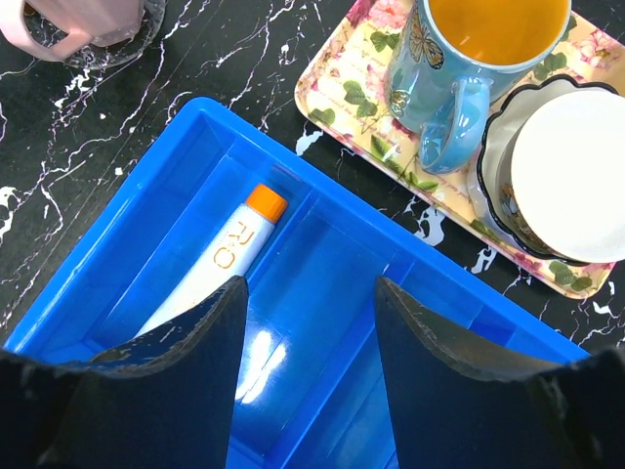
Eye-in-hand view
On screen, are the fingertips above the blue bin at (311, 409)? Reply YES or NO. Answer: YES
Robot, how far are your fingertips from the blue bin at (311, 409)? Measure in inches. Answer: 5.8 in
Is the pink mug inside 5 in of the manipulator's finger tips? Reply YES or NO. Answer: NO
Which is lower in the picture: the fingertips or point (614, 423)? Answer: point (614, 423)
